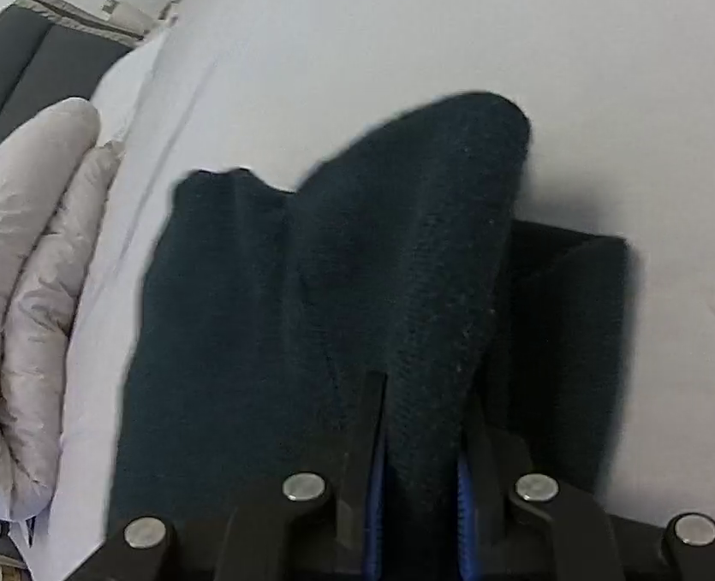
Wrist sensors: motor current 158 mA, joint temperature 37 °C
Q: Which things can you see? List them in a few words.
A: Dark cloth, white sheet, pale duvet, gripper fingers
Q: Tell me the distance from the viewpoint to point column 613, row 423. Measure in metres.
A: About 0.116 m.
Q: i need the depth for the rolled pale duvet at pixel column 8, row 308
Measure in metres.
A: About 0.828 m.
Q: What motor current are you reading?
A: 158 mA
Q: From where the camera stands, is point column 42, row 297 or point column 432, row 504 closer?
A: Point column 432, row 504.
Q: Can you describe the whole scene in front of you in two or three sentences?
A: A dark piece of fabric lies on a white sheet, and part of it is bunched up between my gripper's two black fingers, which have blue inner pads. A pale, puffy duvet is pushed to the left side. Part of a dark grey padded surface shows in the top left corner.
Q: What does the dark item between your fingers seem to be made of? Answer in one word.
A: Fabric
